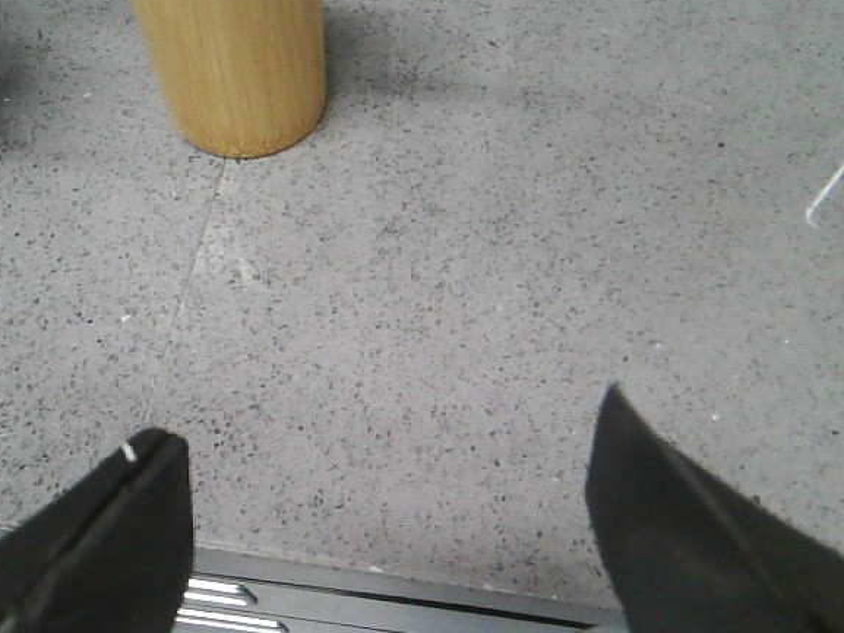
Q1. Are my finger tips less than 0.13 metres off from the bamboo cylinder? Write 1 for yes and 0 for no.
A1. 0

